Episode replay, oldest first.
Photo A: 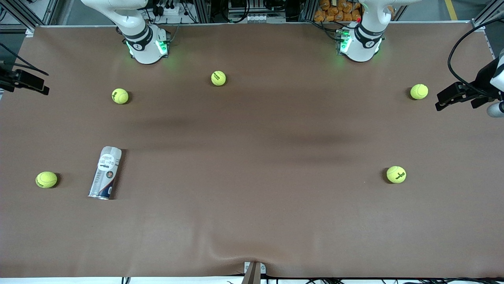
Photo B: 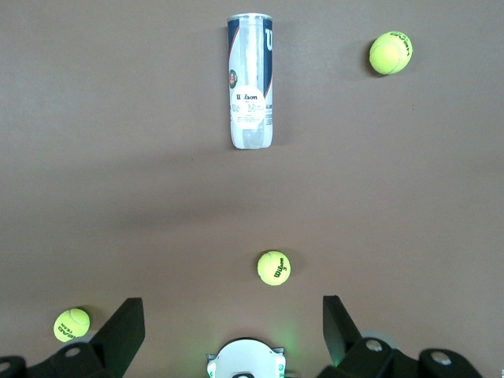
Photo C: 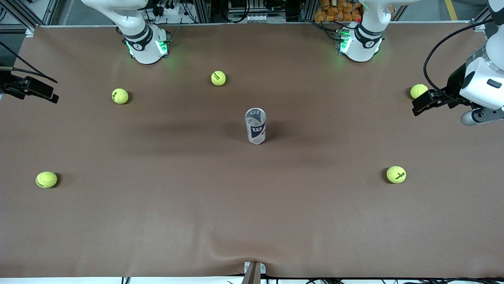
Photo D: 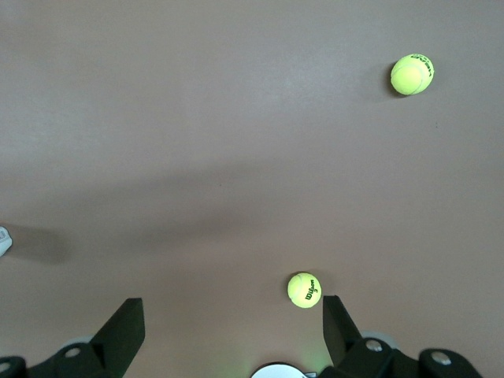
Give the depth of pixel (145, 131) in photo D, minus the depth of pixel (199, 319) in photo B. -11.4 cm.
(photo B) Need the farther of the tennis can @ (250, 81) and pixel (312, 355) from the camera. Pixel (312, 355).
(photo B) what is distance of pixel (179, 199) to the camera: Around 62.3 cm.
